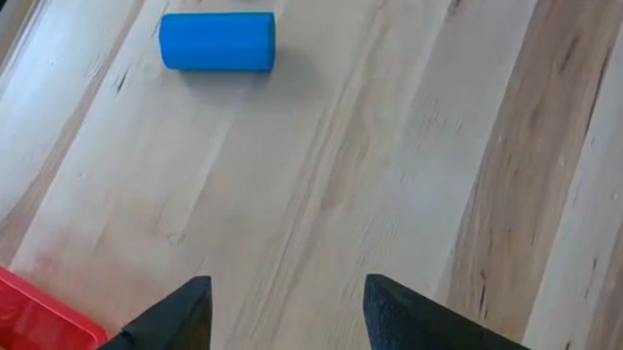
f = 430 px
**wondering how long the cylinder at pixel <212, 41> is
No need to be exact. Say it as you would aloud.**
six centimetres

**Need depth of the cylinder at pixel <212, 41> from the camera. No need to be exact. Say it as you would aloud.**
twenty-three centimetres

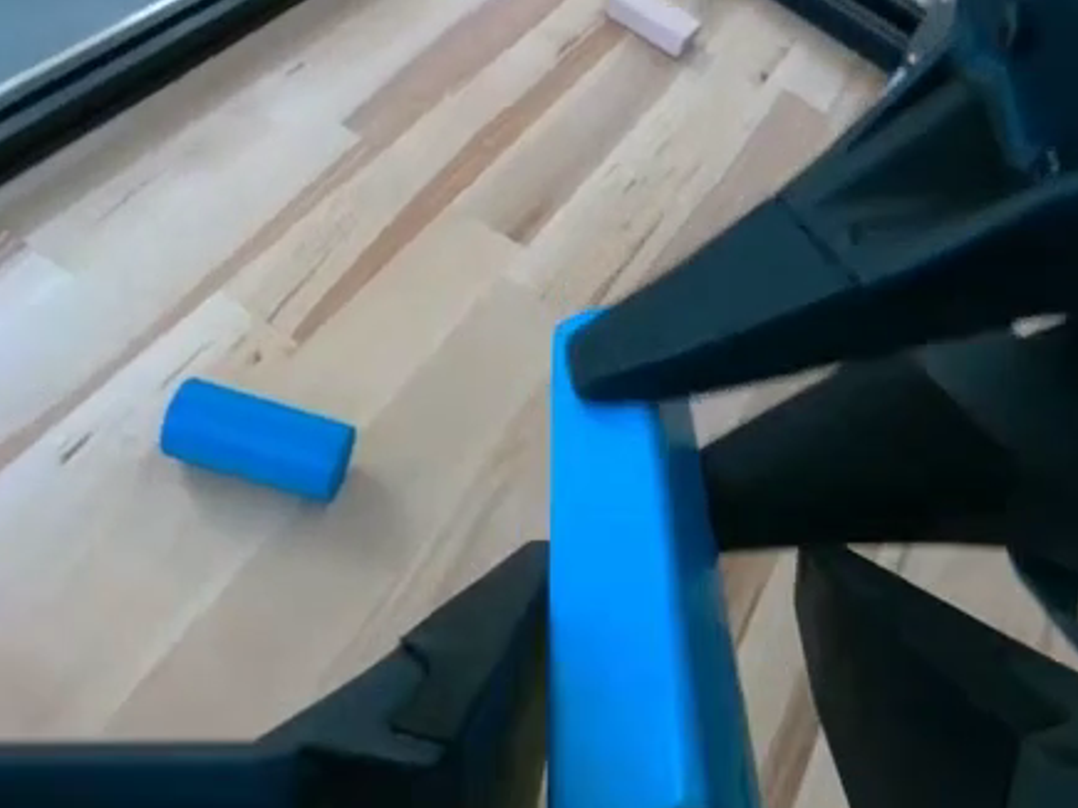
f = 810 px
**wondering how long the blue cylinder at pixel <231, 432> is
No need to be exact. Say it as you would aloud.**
six centimetres

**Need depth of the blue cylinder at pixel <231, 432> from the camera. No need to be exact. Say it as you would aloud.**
twenty-nine centimetres

